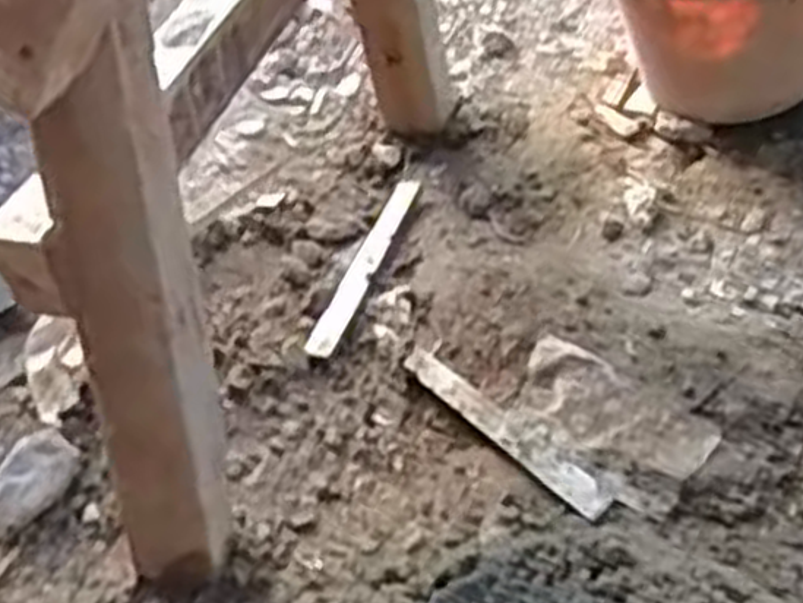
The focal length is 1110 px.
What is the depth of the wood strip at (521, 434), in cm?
76.5
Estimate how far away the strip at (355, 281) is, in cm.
89.3
